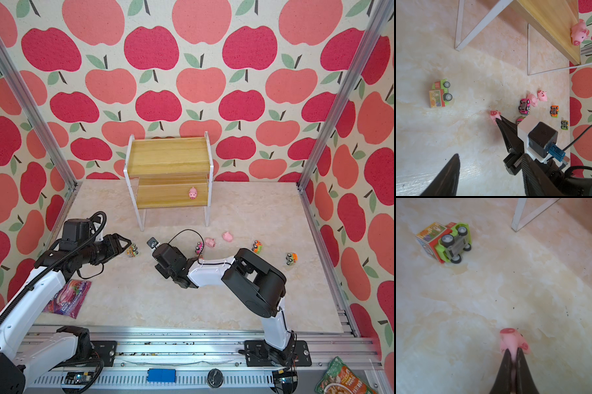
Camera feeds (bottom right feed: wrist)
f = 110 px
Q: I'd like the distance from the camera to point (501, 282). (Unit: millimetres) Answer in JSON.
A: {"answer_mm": 151}
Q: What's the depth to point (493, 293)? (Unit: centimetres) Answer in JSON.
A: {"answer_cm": 14.5}
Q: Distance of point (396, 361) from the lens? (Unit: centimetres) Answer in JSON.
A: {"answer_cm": 11.7}
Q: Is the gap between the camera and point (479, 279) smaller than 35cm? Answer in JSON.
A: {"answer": true}
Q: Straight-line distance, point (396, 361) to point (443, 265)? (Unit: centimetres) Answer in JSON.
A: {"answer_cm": 10.0}
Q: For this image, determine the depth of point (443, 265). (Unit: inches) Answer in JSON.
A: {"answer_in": 5.9}
